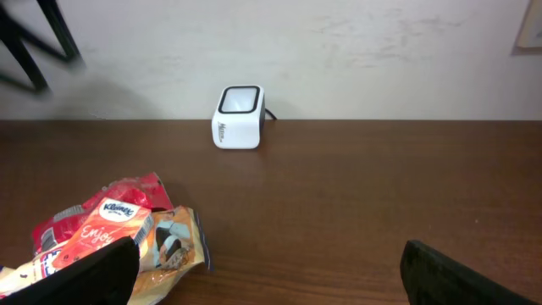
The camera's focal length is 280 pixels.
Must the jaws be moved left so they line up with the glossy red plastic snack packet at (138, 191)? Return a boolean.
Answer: true
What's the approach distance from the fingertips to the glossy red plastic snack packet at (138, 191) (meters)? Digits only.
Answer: 0.213
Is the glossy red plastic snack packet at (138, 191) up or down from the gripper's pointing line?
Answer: down
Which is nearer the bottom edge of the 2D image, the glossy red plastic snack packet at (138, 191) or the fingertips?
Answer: the fingertips
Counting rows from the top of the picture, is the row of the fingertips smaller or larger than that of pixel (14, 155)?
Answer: larger
